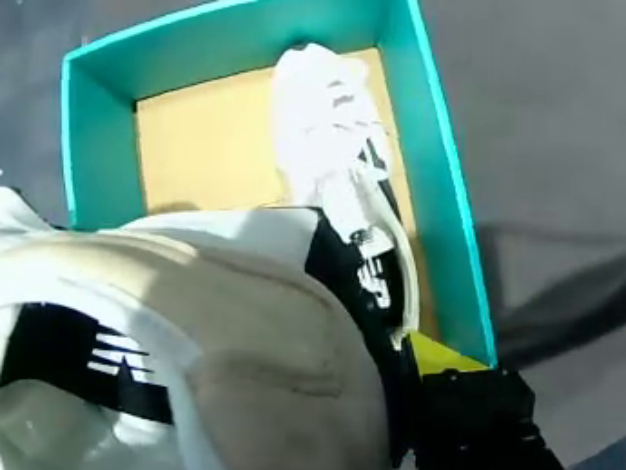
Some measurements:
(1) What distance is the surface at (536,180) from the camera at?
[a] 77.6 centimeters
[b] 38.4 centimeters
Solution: b
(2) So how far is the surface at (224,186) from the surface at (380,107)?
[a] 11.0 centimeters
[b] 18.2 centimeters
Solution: b
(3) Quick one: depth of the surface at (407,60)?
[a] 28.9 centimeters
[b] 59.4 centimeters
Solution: a
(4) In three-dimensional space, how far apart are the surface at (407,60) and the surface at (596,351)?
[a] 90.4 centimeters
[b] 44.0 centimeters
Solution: b
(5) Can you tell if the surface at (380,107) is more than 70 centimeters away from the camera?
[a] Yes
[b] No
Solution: b
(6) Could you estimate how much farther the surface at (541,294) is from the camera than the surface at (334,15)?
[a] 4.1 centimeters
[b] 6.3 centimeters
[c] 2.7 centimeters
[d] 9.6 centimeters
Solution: d
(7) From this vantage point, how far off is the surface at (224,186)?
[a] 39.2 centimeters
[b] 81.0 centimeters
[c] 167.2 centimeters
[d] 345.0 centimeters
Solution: a
